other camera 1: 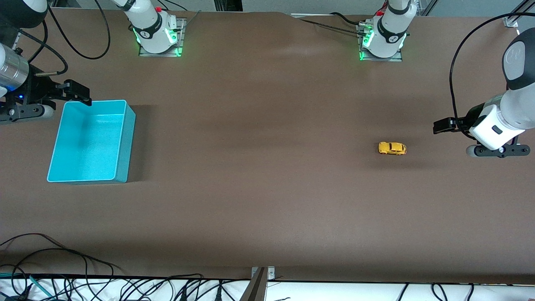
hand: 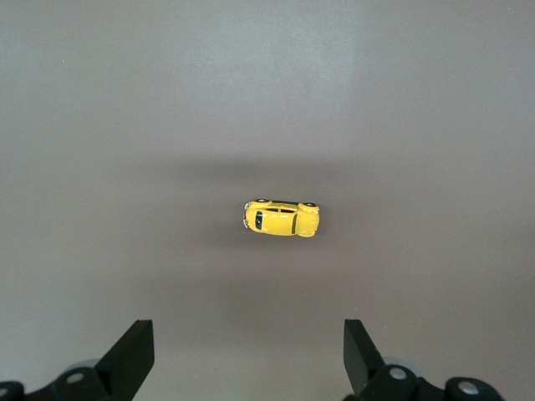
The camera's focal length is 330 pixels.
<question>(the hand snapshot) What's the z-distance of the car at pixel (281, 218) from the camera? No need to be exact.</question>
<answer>around 445 mm</answer>
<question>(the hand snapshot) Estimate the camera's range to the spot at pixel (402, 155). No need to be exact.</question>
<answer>around 456 mm</answer>
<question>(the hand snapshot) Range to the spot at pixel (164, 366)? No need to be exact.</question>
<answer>around 557 mm</answer>
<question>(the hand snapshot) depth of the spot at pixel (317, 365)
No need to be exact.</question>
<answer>around 555 mm</answer>
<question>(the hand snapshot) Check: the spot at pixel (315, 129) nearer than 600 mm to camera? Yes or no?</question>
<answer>yes</answer>
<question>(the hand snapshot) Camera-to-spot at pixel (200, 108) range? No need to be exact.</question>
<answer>around 441 mm</answer>
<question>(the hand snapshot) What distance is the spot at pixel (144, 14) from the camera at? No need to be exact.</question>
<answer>around 409 mm</answer>
